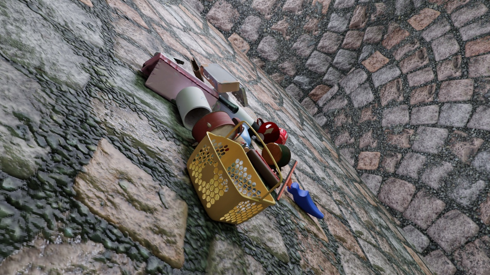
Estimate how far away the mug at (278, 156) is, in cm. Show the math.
Edges: (261, 155), (291, 155)
Physical size ≈ 10.5 cm
Size in the image = 291 − 261 = 30 px
Focal length ≈ 350 px
Depth = focal length × physical size ÷ size in the image = 350 × 10.5 ÷ 30 = 122.5 cm
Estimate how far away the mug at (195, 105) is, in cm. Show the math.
Edges: (183, 88), (198, 120)
Physical size ≈ 9.8 cm
Size in the image = √((198 − 183)² + (120 − 88)²) = 35 px
Depth = focal length × physical size ÷ size in the image = 350 × 9.8 ÷ 35 = 98.0 cm
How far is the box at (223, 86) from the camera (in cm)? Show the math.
Edges: (204, 64), (247, 106)
Physical size ≈ 20.2 cm
Size in the image = √((247 − 204)² + (106 − 64)²) = 60 px
Depth = focal length × physical size ÷ size in the image = 350 × 20.2 ÷ 60 = 117.8 cm
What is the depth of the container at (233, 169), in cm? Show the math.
Edges: (206, 131), (256, 215)
Physical size ≈ 20.6 cm
Size in the image = √((256 − 206)² + (215 − 131)²) = 98 px
Depth = focal length × physical size ÷ size in the image = 350 × 20.6 ÷ 98 = 73.6 cm
